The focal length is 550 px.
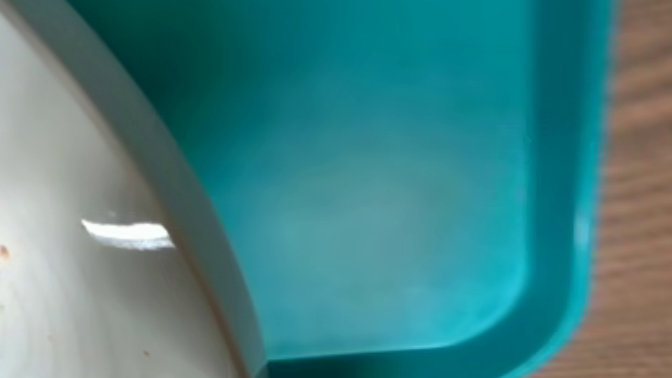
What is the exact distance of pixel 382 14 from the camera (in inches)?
6.37

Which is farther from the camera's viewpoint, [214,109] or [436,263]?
[436,263]

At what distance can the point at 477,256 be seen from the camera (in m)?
0.198

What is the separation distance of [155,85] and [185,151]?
0.023 m

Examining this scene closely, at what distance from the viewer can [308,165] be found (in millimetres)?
183

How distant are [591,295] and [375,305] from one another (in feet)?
0.253

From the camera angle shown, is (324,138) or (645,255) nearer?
(324,138)

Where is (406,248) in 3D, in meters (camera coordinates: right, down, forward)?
(0.024, 0.021, 0.197)

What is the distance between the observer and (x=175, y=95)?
0.566 ft

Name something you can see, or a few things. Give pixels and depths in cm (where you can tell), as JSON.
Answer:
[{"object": "grey plate", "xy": [63, 351]}, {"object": "teal tray", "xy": [401, 148], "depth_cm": 18.0}]

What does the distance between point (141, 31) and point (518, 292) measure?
15.5 cm

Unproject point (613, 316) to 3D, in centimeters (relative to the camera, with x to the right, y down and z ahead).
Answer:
(10.1, 4.7, 21.3)

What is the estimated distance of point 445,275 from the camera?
20.2 cm

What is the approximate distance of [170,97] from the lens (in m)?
0.173

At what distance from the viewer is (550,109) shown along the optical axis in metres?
0.170

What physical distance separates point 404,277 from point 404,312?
0.016 meters

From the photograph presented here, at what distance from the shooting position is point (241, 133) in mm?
178
